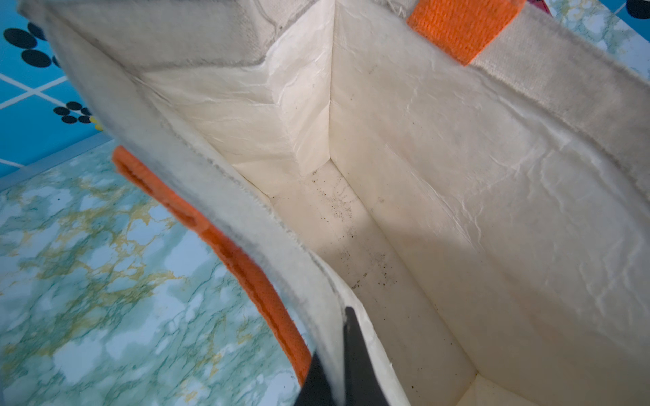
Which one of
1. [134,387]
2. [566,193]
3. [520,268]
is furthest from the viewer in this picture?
[134,387]

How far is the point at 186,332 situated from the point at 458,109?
1.106 feet

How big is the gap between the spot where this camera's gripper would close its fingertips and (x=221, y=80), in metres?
0.12

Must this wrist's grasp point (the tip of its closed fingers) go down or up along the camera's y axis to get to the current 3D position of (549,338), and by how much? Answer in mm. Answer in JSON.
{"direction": "down", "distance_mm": 51}

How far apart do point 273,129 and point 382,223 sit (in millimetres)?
177

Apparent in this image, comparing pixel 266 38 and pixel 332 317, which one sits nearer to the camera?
pixel 332 317

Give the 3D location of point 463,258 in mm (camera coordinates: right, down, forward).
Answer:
(118, 57, 208)

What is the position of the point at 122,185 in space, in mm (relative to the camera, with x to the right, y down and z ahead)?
(-283, -8, 303)

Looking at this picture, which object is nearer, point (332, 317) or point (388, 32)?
point (332, 317)

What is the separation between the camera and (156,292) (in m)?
0.27

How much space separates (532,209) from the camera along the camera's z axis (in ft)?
0.45

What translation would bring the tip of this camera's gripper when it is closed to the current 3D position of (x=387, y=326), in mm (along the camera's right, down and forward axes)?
(67, 105, 186)

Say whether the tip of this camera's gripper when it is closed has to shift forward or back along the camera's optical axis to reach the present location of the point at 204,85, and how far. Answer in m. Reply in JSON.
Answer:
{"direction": "forward", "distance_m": 0.022}

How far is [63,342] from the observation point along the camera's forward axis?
250 mm

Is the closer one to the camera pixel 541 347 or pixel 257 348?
pixel 541 347

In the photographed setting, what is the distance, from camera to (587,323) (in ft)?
0.46

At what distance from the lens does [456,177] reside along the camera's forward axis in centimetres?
17.1

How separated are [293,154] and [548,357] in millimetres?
271

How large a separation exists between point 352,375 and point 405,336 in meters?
0.26

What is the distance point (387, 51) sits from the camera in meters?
0.14

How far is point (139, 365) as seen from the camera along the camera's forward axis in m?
0.25

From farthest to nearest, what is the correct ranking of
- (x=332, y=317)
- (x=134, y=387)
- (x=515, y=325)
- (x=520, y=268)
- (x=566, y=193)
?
1. (x=134, y=387)
2. (x=515, y=325)
3. (x=520, y=268)
4. (x=566, y=193)
5. (x=332, y=317)

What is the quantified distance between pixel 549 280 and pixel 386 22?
182mm

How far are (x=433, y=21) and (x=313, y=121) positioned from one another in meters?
0.13

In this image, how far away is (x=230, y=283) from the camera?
27.8 centimetres

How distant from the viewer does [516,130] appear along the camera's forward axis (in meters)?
0.12

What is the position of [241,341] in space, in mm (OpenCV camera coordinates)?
(-107, 161, 261)
